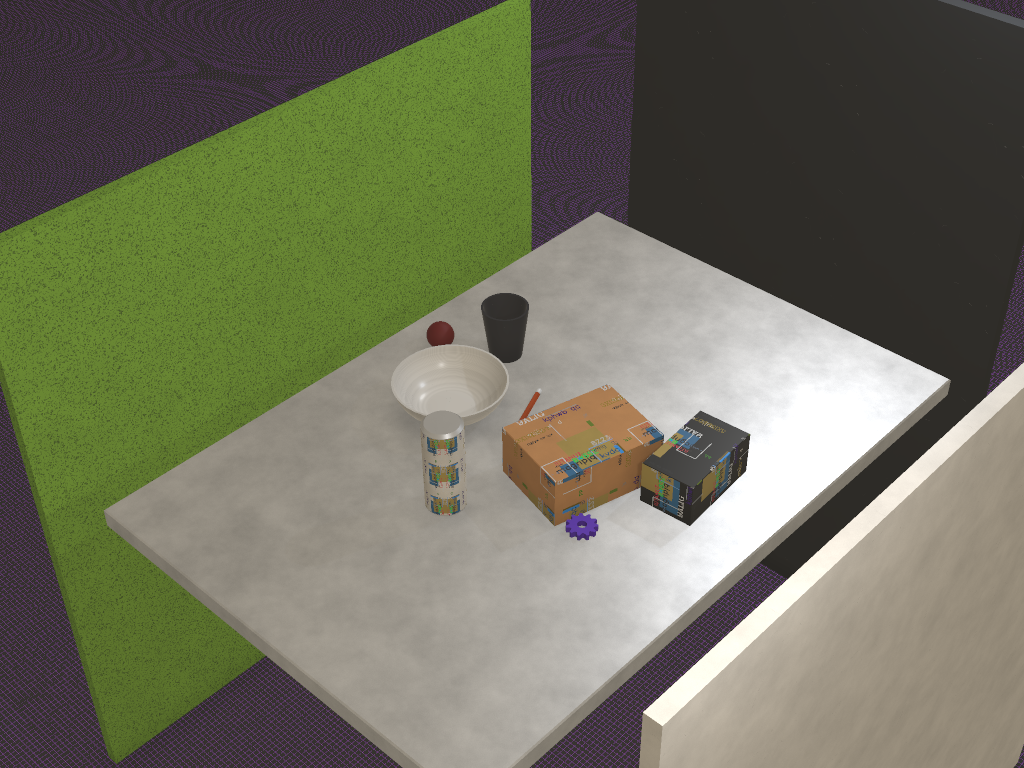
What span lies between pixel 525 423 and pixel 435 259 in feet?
1.965

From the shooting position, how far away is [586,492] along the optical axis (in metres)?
1.833

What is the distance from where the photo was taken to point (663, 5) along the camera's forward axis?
87.52 inches

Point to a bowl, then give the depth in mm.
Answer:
[450, 382], 2048 mm

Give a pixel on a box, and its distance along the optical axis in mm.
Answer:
(694,467), 1823 mm

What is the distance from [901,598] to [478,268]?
1.170m

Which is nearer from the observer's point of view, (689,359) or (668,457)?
(668,457)

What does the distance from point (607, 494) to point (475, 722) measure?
377 mm

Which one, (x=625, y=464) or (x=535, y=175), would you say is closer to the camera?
(x=625, y=464)

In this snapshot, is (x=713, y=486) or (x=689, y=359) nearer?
(x=713, y=486)

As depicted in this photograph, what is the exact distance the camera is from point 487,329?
6.769ft

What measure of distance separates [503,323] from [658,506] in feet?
1.172

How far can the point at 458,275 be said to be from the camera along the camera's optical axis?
8.082 ft

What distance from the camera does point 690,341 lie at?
2128 millimetres

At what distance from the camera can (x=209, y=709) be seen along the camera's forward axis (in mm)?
2435

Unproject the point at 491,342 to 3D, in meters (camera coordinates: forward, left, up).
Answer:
(2.075, 0.029, 0.058)

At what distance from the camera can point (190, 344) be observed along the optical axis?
2076mm

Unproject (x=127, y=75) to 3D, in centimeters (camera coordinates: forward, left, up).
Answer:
(419.4, 108.6, 87.1)

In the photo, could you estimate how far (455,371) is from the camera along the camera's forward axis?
6.731 ft
